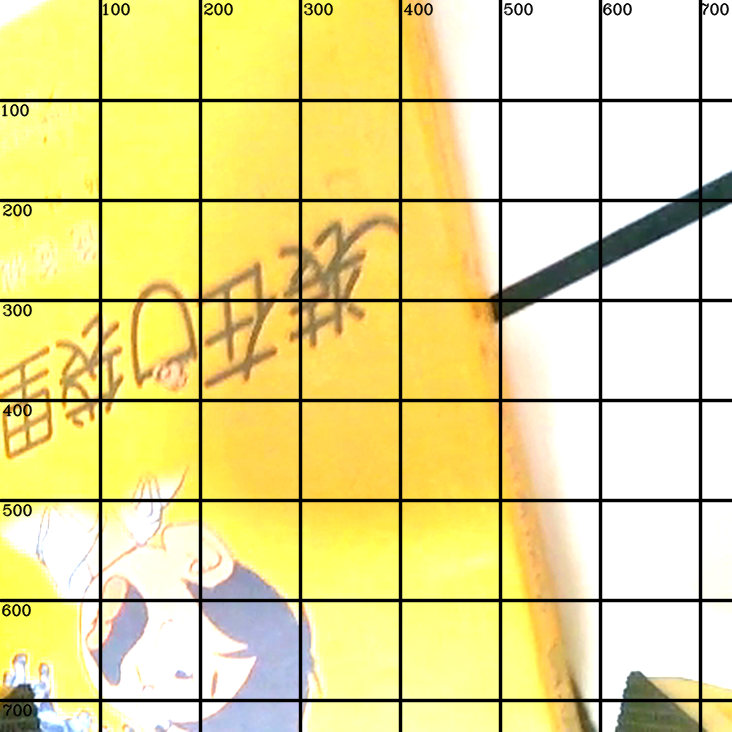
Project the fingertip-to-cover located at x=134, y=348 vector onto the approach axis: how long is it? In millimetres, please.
51 mm in the pointing direction.
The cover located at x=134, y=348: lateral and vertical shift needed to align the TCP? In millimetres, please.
31 mm to the left and 29 mm up, roughly.
